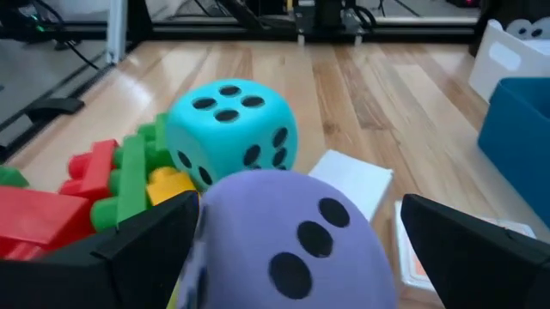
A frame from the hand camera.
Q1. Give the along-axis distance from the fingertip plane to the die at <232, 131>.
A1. 8.0 centimeters.

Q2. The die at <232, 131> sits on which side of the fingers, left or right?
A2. Left.

